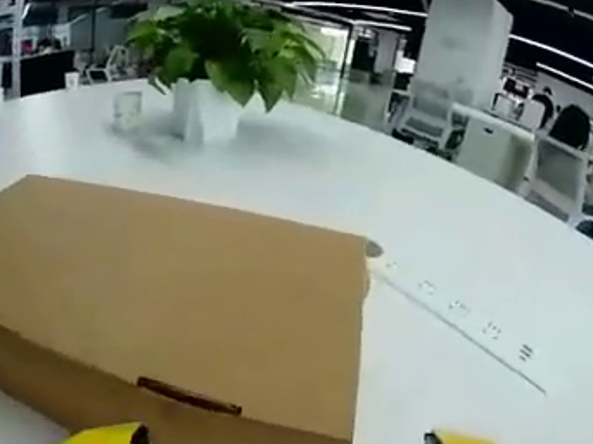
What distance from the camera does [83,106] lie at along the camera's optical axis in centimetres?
97.1

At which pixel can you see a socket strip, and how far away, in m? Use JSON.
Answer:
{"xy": [460, 320], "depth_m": 0.325}

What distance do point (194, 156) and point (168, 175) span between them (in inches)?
4.09

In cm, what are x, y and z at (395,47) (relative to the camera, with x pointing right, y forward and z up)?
(161.8, 540.3, 291.1)

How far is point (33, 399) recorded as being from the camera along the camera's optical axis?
0.159 meters

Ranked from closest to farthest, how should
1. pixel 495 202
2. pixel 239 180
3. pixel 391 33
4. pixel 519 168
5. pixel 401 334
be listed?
pixel 401 334 < pixel 239 180 < pixel 495 202 < pixel 519 168 < pixel 391 33

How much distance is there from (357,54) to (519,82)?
287.5 cm

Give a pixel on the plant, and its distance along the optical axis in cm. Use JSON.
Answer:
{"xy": [220, 44], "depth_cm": 58.5}

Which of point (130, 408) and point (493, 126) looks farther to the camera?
point (493, 126)

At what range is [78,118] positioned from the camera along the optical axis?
0.826m

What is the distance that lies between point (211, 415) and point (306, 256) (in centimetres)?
11.5

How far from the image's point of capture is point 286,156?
68.4cm

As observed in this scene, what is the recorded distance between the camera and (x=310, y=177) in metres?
0.603

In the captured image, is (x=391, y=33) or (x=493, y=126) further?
(x=391, y=33)

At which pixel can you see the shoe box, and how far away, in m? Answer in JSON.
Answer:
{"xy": [149, 294], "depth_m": 0.161}

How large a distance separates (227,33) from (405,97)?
2.993 metres

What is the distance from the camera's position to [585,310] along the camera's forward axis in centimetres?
37.8

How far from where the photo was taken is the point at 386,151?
86.4 cm

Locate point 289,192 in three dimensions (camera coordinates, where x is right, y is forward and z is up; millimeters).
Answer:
(-10, 532, 43)

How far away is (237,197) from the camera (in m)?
0.487
